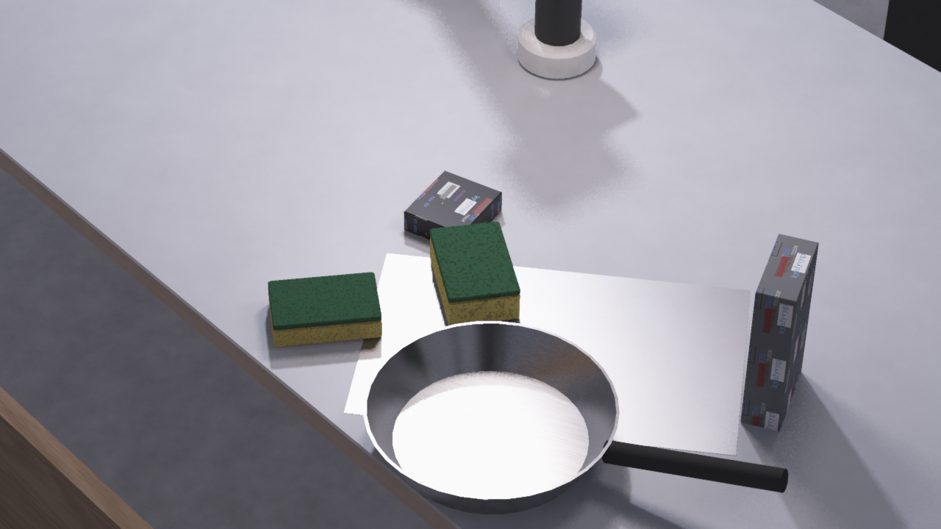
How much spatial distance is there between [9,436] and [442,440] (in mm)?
414

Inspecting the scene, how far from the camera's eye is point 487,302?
234.4cm

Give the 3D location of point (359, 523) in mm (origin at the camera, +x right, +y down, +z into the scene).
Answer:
(-160, 375, 3409)

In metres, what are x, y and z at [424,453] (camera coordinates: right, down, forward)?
(-0.043, 0.178, 2.217)

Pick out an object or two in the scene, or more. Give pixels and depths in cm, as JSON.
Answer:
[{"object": "sponge", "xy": [325, 308], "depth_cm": 233.4}]

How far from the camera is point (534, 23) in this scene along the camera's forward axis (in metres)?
2.68

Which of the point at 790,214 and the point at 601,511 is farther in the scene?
the point at 790,214

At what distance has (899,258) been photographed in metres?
2.44

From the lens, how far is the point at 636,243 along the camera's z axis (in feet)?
8.07

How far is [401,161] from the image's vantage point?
2564 millimetres

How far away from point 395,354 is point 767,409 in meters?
0.36

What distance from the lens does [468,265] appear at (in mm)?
2372

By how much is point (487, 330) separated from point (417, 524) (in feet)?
3.80

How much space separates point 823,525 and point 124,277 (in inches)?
74.60

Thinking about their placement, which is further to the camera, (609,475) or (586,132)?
(586,132)

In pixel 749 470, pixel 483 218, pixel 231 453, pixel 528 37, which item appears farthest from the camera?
pixel 231 453

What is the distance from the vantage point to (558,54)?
265.9cm

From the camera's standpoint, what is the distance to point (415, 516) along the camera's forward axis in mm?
3421
